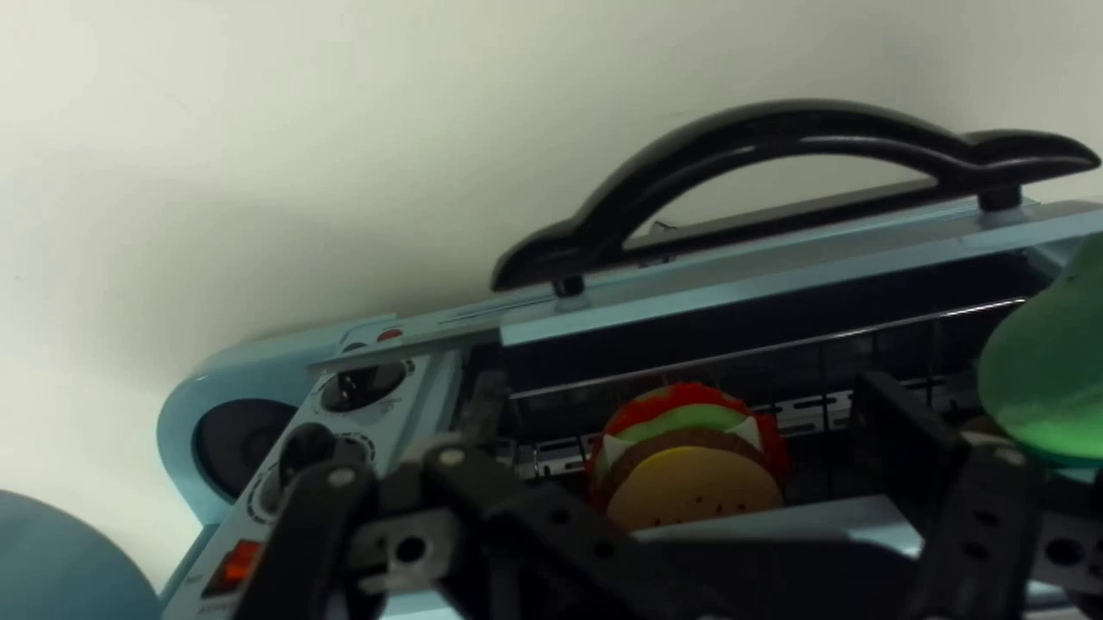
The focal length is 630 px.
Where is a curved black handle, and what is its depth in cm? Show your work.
Position in the image: (978, 164)
Edge pixels: (771, 102), (797, 230)
Size in pixels = sqrt((797 - 771)^2 + (230 - 102)^2) = 131 px
True size: about 2.9 cm
Depth = focal length * true size / size in pixels = 630 * 2.9 / 131 = 13.9 cm
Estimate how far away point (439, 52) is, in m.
0.285
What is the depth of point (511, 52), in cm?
28.4
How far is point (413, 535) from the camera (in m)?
0.112
